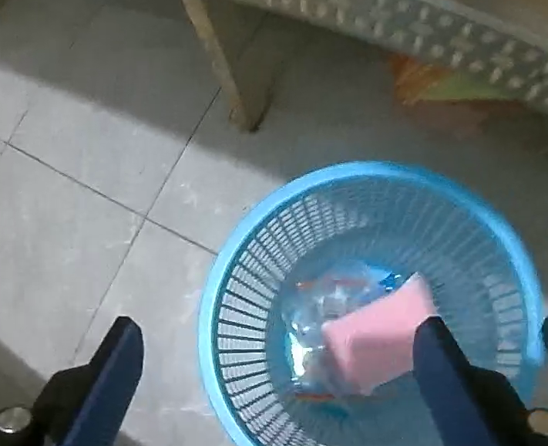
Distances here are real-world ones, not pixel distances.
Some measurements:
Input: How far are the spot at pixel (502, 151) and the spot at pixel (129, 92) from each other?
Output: 52.2 centimetres
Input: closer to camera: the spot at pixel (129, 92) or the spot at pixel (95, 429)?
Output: the spot at pixel (95, 429)
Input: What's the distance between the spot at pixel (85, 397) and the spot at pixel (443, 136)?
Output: 56.6 centimetres
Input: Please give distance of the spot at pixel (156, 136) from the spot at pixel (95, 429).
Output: 57.7 centimetres
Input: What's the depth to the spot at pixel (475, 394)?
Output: 8.4 centimetres
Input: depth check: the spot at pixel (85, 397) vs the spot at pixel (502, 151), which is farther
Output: the spot at pixel (502, 151)
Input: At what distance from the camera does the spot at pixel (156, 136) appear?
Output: 62.3 centimetres
